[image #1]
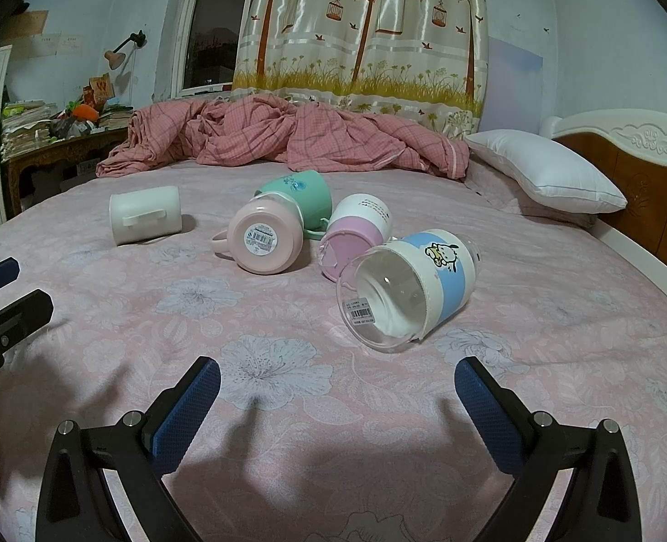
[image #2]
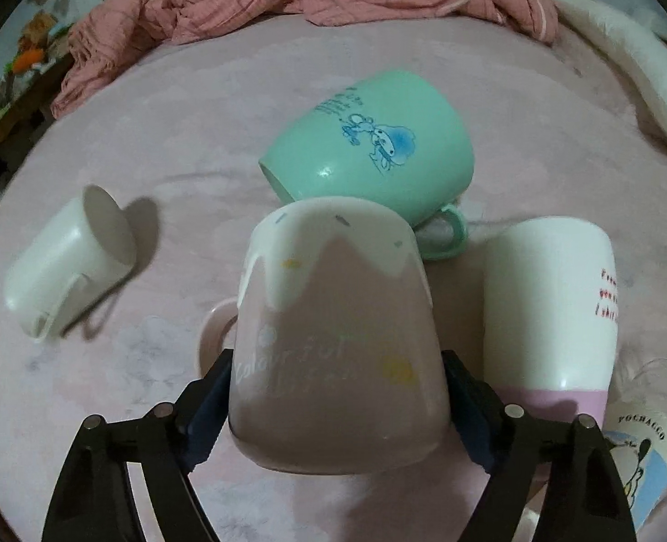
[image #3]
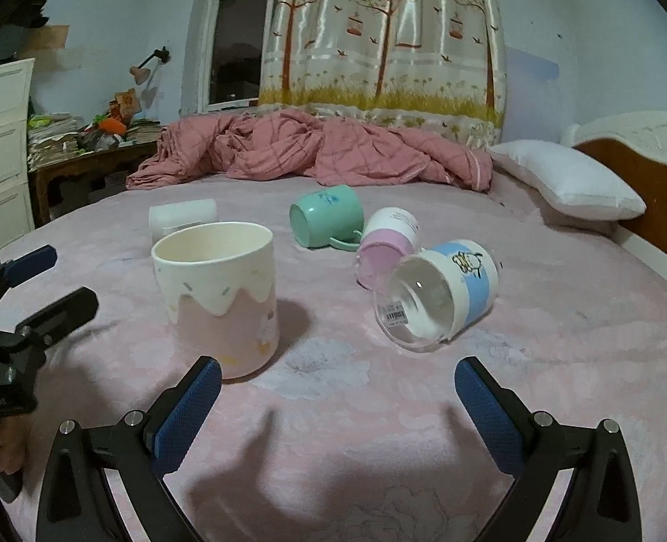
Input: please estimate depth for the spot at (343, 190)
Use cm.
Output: 42.0 cm.
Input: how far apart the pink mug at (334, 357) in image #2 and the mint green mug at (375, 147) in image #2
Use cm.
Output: It's about 8.4 cm.
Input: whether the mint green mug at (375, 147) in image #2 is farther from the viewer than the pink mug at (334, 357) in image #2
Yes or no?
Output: Yes
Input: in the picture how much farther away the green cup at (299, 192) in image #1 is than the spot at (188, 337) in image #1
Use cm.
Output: About 18.0 cm further away.
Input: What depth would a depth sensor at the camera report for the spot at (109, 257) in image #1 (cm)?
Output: Roughly 28.5 cm.
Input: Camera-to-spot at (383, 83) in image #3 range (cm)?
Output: Somewhere near 108.4 cm.
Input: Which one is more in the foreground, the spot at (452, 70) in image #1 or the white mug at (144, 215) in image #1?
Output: The white mug at (144, 215) in image #1, I think.
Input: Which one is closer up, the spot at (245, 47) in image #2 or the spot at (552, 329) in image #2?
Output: Closer: the spot at (552, 329) in image #2
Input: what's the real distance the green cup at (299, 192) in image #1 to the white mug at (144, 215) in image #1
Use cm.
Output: Around 22.1 cm, point to point.
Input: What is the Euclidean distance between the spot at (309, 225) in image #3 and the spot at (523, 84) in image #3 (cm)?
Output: Straight line: 141.4 cm.
